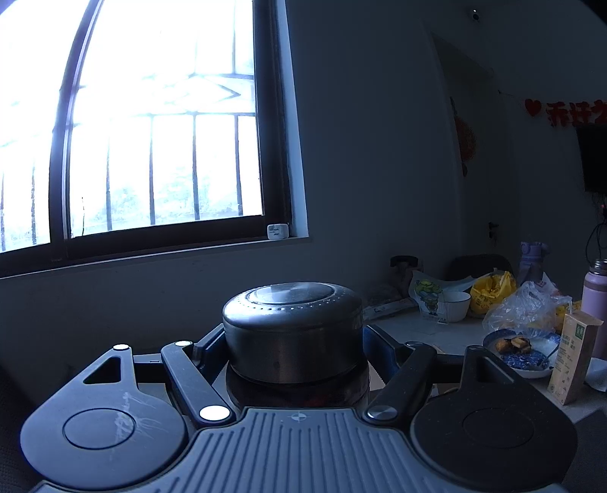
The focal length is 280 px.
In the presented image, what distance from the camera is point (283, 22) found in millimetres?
756

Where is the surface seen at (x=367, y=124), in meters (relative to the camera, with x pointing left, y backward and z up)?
(-0.243, -0.893, 0.498)

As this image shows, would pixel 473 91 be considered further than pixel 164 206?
Yes

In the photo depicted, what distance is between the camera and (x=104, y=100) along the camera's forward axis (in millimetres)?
643

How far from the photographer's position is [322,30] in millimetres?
800

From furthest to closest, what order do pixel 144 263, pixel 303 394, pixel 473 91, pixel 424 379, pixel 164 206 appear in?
pixel 473 91, pixel 164 206, pixel 144 263, pixel 303 394, pixel 424 379

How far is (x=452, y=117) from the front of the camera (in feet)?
3.81

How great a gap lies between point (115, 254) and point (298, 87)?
74.6 cm

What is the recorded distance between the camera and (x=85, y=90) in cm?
60.0

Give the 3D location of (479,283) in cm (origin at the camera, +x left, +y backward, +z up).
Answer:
(-47.9, -64.0, -4.6)

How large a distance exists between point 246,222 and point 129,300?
42.3 cm

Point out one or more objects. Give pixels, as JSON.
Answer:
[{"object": "barred arched window", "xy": [152, 124]}]

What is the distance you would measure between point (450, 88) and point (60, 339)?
249.4 cm

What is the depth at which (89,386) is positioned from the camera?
0.06 metres

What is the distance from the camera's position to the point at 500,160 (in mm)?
1716

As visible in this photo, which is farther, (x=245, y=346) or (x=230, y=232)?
(x=230, y=232)

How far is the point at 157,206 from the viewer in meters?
0.77

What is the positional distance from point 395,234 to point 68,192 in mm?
1091
